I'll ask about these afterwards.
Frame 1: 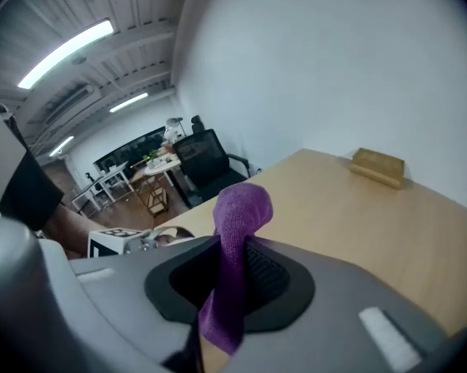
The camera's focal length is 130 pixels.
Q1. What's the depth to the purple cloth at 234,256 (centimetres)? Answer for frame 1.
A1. 10.0

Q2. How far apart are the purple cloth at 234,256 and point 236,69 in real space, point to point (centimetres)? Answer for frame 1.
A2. 130.0

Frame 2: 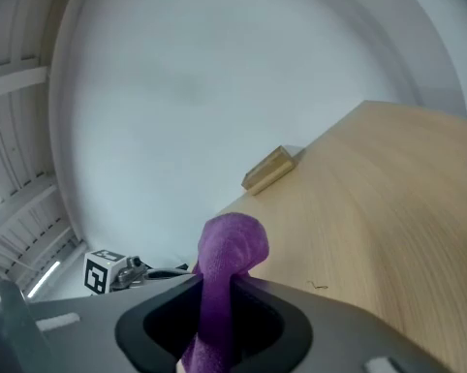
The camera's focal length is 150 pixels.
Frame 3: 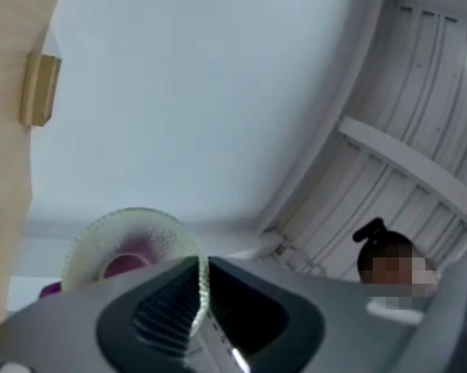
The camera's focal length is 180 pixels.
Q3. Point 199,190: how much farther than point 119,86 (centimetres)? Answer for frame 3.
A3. 58.6

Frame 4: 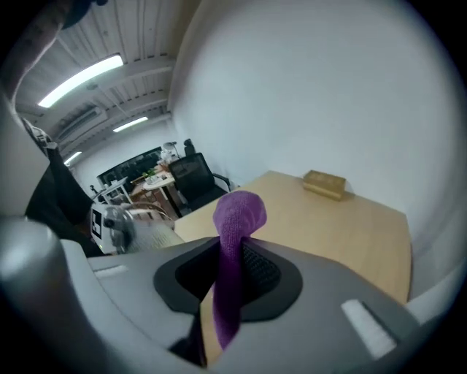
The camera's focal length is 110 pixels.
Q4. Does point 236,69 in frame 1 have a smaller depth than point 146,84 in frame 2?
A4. No

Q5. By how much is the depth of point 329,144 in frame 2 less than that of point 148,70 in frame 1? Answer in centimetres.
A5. 154.7

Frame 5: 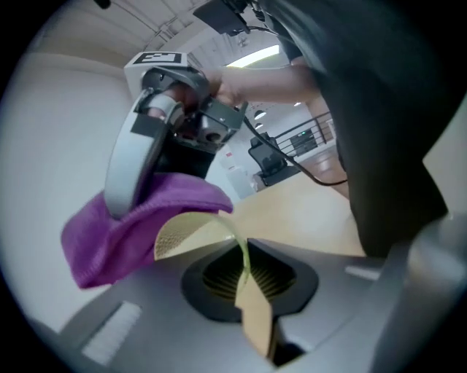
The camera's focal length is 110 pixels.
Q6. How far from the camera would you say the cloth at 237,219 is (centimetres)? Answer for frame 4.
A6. 10.8

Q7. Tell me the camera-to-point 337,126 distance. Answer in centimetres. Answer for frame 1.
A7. 48.9

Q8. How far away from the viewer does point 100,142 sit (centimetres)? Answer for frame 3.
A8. 59.4

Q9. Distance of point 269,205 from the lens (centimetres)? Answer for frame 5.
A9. 45.1

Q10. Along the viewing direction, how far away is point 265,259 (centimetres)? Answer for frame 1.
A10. 7.7

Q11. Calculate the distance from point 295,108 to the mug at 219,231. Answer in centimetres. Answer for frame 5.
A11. 425.1

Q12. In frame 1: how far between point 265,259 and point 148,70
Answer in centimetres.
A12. 412.5

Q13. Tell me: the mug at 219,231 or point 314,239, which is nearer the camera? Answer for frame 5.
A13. mug at 219,231

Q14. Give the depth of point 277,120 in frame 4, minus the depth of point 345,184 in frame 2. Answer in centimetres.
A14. 37.9

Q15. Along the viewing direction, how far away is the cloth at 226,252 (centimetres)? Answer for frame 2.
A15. 9.5

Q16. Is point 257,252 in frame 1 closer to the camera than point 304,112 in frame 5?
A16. Yes

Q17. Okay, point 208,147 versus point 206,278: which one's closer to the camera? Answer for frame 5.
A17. point 206,278

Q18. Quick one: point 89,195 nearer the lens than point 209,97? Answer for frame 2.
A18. No

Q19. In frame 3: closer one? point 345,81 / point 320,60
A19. point 320,60

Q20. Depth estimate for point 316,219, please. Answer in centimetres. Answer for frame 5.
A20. 25.8

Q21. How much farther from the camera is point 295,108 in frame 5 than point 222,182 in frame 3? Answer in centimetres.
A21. 171.0

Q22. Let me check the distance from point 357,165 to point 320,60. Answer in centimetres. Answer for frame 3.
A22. 99.3

